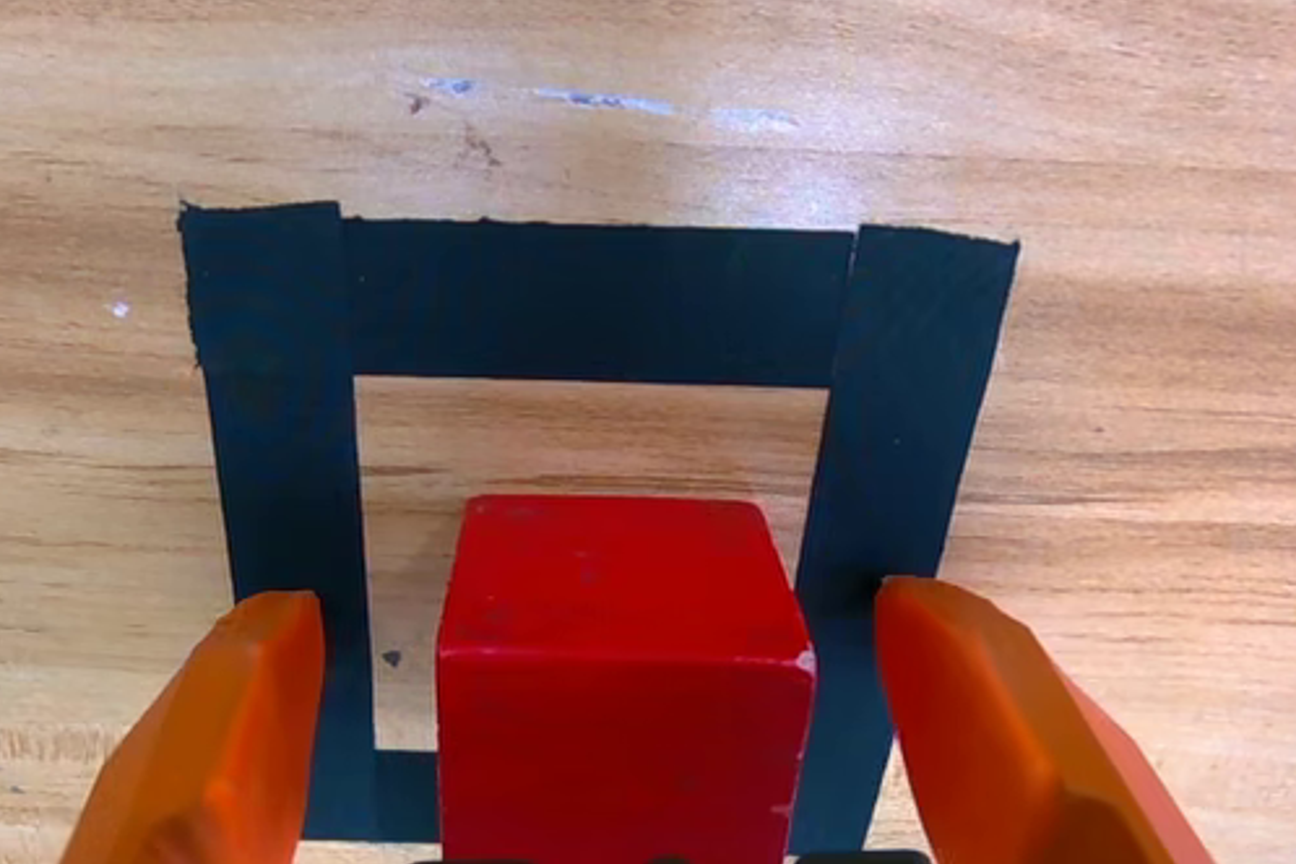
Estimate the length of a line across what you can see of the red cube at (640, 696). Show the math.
Real span: about 3.9 cm
Opposite edges: (438, 696), (810, 696)
Span in pixels = 810 - 438 = 372 px
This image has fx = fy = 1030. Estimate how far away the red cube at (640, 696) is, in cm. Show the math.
Depth = focal length * real span / span in pixels = 1030 * 3.9 / 372 = 10.8 cm
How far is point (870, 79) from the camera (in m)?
0.116
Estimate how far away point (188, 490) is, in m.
0.144
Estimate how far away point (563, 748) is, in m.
0.111
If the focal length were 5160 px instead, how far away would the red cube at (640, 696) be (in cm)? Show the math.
Depth = focal length * real span / span in pixels = 5160 * 3.9 / 372 = 54.1 cm
